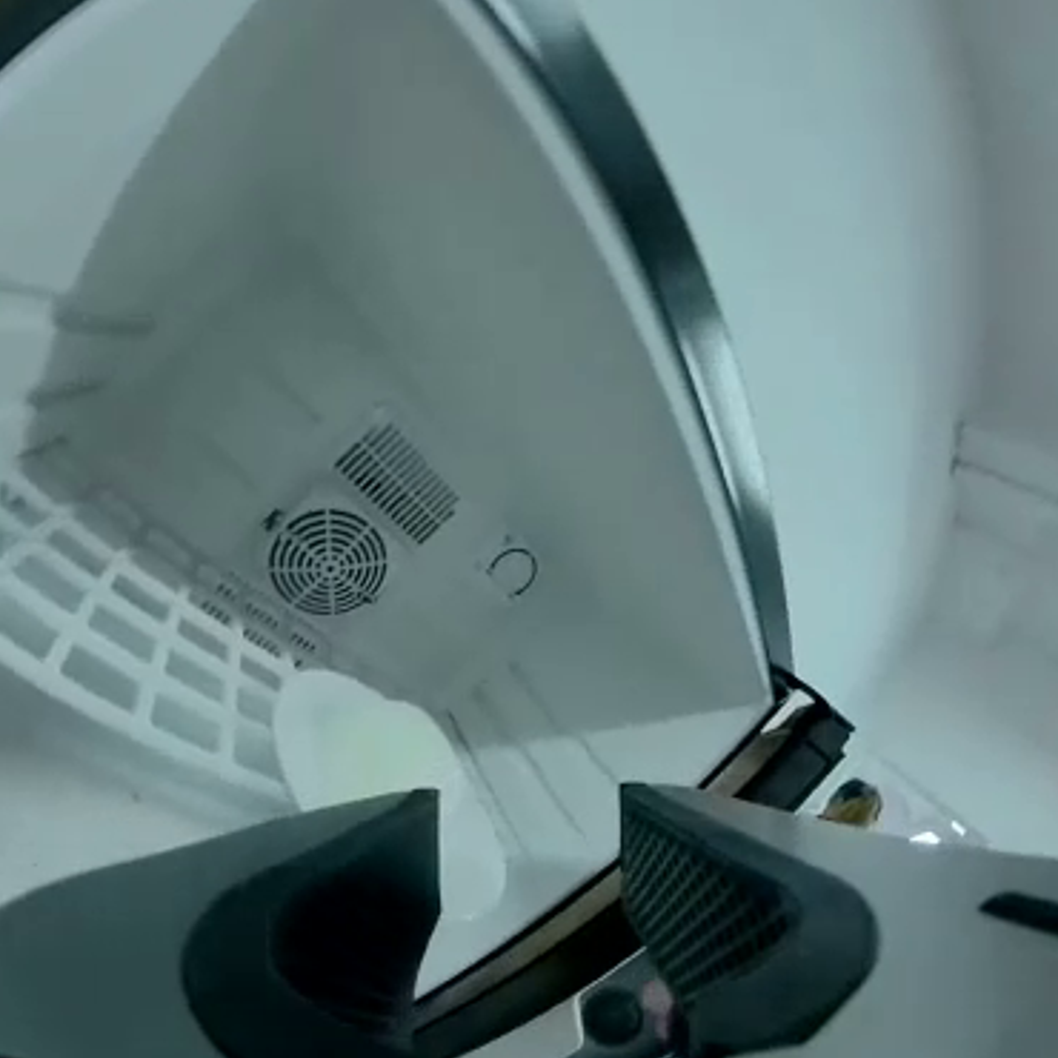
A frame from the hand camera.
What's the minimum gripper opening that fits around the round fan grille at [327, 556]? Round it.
Maybe 3 inches.
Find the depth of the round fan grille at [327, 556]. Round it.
That's 11 inches.
